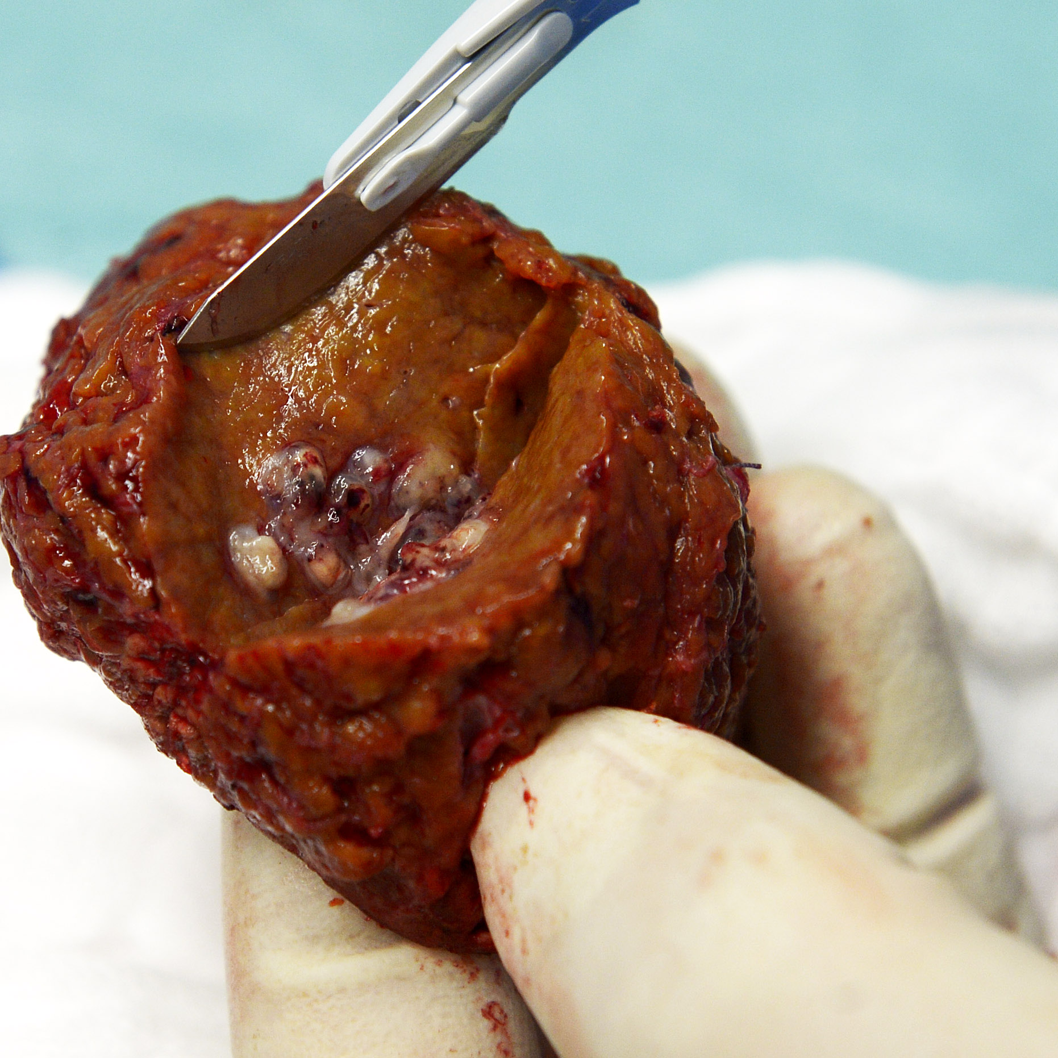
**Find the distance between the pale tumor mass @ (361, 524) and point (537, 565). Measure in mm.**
20 mm.

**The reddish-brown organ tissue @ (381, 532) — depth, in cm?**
15.0 cm.

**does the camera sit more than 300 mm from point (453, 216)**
Nope.

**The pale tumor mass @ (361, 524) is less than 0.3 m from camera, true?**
Yep.

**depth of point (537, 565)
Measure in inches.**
5.3 in.

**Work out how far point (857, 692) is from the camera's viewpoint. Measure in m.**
0.171 m.

